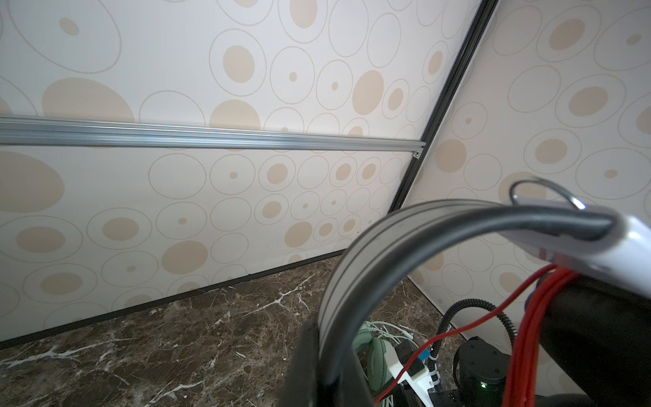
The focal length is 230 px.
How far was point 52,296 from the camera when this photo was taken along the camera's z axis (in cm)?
47.5

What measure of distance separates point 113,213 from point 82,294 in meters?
0.211

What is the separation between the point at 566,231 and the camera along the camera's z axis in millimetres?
71

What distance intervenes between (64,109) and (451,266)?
3.363 feet

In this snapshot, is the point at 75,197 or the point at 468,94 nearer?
the point at 75,197

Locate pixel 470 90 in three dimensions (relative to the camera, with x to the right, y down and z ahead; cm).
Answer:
(45.8, -32.7, 70.5)

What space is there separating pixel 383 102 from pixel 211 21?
45.0 centimetres

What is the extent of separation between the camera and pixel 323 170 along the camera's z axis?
679mm

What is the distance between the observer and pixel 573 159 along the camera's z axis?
538 mm

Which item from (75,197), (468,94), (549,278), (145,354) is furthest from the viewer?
(468,94)

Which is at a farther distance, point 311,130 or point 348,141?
point 348,141

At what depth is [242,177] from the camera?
22.09 inches

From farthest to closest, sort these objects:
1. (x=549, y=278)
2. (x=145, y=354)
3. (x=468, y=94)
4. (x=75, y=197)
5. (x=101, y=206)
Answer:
1. (x=468, y=94)
2. (x=145, y=354)
3. (x=101, y=206)
4. (x=75, y=197)
5. (x=549, y=278)

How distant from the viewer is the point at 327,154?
0.654 meters

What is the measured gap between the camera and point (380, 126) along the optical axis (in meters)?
0.696

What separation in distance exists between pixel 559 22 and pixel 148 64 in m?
0.878

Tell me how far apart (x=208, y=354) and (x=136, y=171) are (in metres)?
0.401

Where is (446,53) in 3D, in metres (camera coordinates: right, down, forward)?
(0.365, -0.414, 0.670)

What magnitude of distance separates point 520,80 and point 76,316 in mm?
1222

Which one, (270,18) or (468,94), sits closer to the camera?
(270,18)

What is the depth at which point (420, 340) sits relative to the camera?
67.6 centimetres

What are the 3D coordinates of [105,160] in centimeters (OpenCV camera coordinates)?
(-38.7, -7.1, 40.6)

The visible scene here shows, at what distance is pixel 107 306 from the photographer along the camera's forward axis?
548mm
